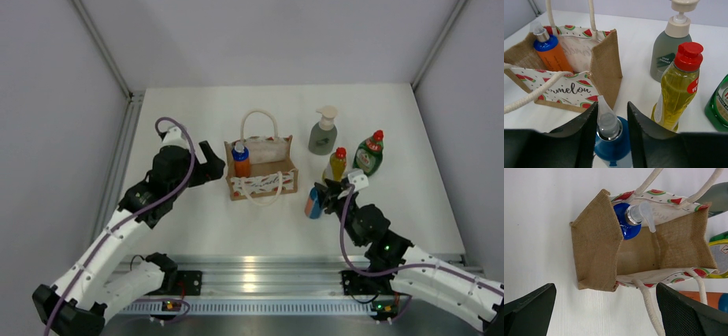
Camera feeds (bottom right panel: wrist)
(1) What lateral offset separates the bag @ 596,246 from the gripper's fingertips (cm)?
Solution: 1.3 centimeters to the left
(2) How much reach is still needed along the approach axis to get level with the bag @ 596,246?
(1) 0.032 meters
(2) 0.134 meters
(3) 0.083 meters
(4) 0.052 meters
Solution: (2)
